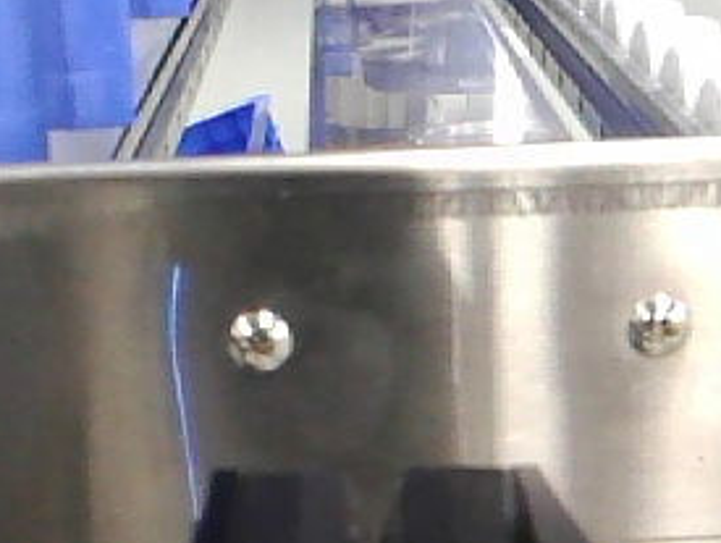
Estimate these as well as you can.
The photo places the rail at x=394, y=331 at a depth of 19.3 centimetres.
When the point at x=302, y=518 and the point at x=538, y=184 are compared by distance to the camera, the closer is the point at x=302, y=518.
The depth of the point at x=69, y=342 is 19.0 centimetres.
